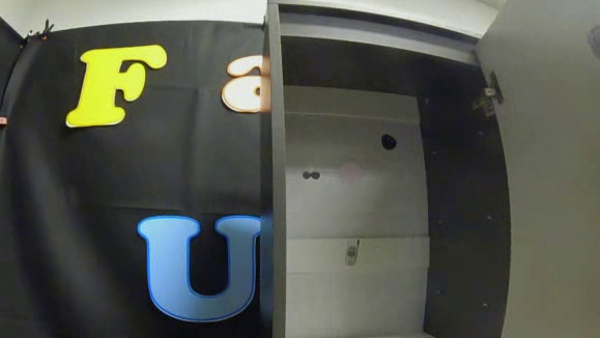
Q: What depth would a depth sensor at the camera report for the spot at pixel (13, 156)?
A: Approximately 695 mm
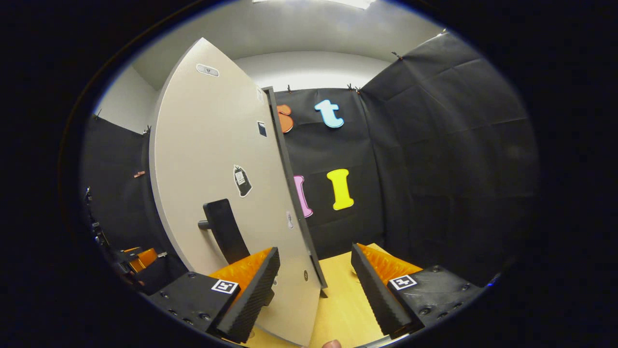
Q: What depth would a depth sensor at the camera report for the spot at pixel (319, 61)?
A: Approximately 1174 mm
